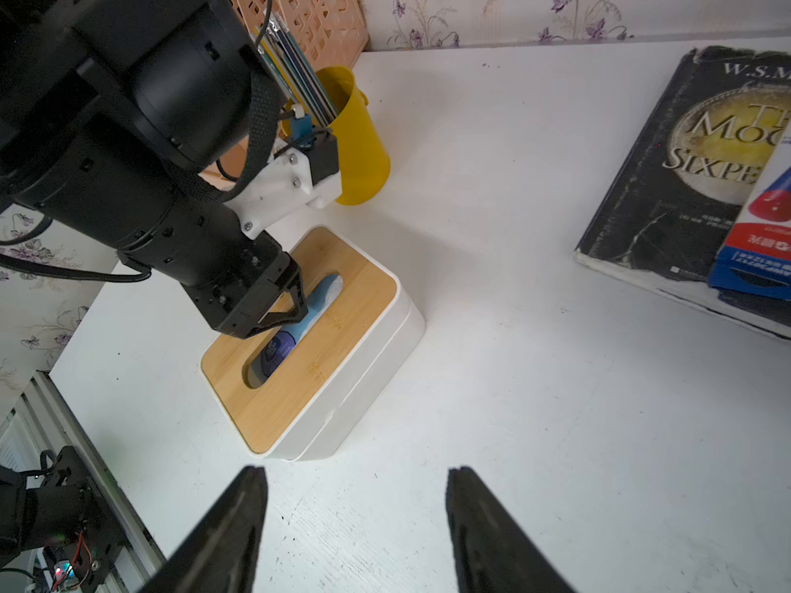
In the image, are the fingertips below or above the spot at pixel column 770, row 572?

above

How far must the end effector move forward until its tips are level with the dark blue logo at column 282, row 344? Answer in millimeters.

176 millimeters

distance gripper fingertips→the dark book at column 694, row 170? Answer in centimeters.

37.1 centimeters

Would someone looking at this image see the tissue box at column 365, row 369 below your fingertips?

no

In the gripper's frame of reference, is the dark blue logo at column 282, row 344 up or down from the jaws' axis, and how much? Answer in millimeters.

down 76 millimeters

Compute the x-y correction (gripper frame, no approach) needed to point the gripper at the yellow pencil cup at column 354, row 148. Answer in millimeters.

right 2 millimeters, then up 57 millimeters

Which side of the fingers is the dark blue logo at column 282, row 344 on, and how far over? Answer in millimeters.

left 60 millimeters

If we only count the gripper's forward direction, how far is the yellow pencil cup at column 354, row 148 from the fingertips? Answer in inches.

13.7 inches

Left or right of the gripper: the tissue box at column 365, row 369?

right

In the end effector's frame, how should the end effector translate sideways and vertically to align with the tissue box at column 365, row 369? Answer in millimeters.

right 12 millimeters, then down 95 millimeters

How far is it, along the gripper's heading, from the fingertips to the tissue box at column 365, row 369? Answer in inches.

6.6 inches

